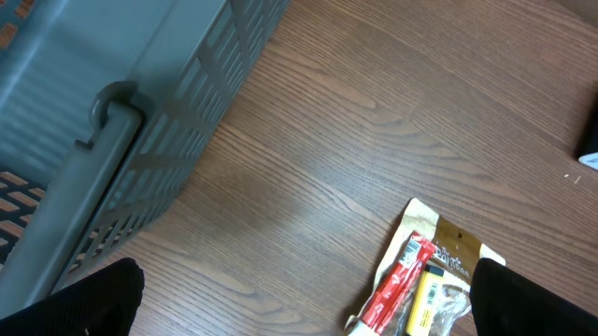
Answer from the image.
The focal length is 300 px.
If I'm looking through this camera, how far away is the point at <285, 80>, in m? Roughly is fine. 0.39 m, roughly.
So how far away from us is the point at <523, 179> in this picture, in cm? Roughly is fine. Its depth is about 41 cm.
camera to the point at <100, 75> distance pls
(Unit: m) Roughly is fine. About 0.37 m.
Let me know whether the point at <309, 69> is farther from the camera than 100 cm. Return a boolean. false
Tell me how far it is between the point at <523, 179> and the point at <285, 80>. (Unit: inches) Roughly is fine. It's about 14 in.
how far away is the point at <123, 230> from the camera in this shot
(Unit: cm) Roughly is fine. It's roughly 23 cm from the lens.
